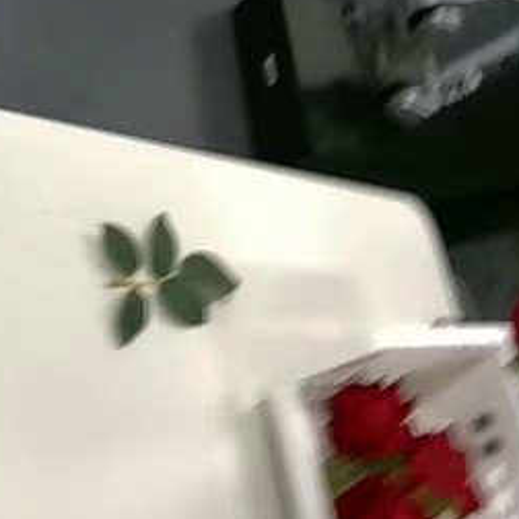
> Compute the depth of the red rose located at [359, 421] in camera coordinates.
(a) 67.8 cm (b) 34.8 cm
a
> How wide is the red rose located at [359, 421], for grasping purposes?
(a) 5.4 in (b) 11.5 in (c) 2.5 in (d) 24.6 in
c
